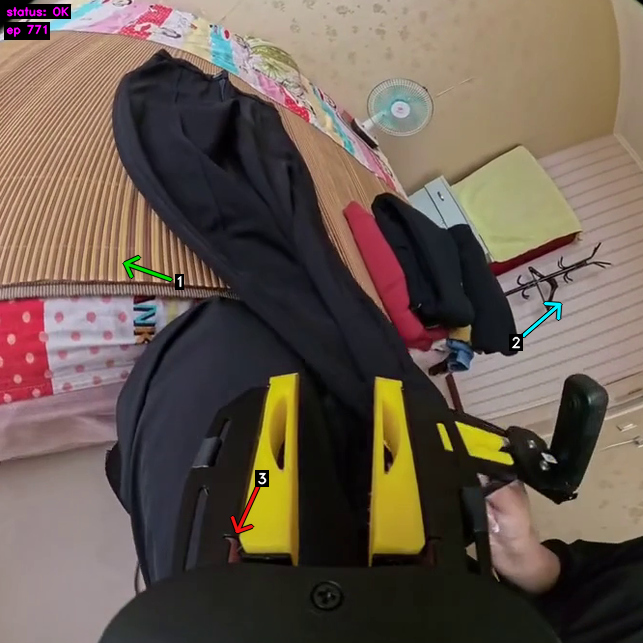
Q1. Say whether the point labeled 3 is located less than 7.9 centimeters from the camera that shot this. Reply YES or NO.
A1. YES.

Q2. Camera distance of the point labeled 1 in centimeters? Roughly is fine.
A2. 30 centimeters.

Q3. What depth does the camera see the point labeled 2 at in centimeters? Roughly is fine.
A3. 213 centimeters.

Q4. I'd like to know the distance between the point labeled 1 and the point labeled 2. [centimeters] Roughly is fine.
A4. 320 centimeters.

